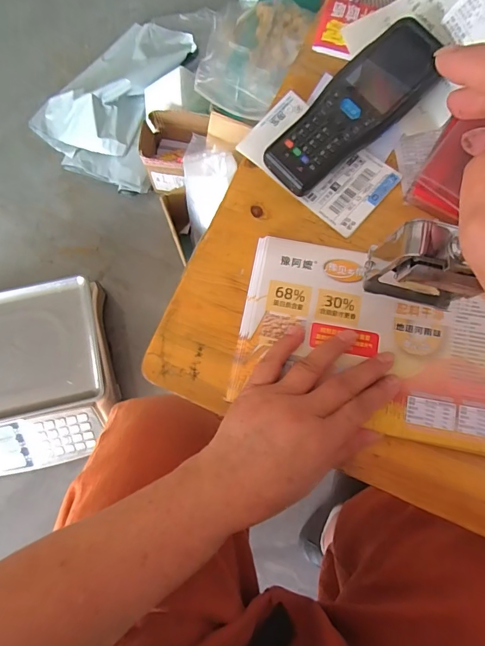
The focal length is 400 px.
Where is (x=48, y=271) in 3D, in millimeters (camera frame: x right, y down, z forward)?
(-430, -114, 892)

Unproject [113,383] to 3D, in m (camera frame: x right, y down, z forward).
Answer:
(-0.252, 0.119, 0.790)

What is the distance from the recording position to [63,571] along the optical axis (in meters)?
0.249

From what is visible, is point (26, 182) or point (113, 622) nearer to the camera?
point (113, 622)

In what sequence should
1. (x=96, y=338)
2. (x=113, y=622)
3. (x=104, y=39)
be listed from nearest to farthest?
(x=113, y=622) < (x=96, y=338) < (x=104, y=39)

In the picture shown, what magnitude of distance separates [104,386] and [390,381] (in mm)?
582

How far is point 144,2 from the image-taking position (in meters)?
1.082

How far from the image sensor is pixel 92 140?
89.8cm

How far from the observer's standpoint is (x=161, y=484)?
0.274 meters

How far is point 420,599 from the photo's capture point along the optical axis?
0.338 meters

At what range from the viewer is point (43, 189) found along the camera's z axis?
3.076 ft

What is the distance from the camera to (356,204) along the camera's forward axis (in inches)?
13.94

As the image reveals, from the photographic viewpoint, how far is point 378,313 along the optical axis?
32.4 centimetres

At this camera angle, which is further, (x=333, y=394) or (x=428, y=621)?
(x=428, y=621)

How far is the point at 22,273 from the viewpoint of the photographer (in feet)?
2.891

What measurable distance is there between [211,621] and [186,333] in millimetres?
241

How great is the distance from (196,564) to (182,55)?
99.4 cm

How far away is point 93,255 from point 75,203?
5.47 inches

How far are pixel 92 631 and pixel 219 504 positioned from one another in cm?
10.5

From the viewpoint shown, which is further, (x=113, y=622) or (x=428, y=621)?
(x=428, y=621)

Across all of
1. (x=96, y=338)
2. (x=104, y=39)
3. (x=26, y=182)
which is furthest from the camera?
(x=104, y=39)

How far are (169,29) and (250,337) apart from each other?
38.11 inches

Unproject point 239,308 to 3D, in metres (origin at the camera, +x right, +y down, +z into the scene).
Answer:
(-0.003, -0.013, 0.343)
